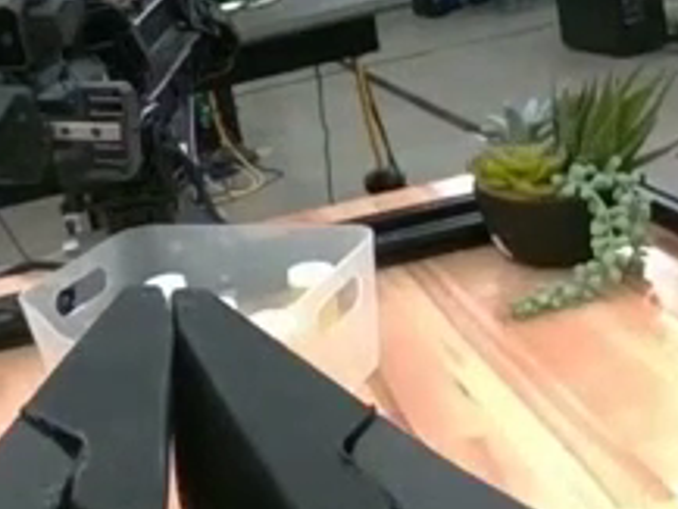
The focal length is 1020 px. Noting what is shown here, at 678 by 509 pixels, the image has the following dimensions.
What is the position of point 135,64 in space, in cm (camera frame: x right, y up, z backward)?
(-14.6, 13.8, -72.1)

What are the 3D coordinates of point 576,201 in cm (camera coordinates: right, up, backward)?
(14.8, 3.7, -71.8)

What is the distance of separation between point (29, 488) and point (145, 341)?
28mm

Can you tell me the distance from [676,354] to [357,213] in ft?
1.11

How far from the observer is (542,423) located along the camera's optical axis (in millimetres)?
571

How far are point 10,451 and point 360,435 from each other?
2.5cm

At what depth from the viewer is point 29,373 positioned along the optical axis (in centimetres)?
71.1

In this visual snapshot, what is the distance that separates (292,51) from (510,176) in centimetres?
52.5

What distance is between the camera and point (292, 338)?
547mm

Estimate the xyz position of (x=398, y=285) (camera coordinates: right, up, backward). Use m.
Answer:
(0.038, -0.021, -0.768)

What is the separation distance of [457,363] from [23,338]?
1.072ft

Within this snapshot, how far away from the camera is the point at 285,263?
66.1 cm

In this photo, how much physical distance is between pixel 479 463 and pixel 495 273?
9.78 inches

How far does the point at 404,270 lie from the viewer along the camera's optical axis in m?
0.80

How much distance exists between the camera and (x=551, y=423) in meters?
0.57

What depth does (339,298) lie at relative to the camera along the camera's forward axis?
58.8 centimetres

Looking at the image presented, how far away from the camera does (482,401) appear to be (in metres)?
0.60

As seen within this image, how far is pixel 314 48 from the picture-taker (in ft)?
3.99
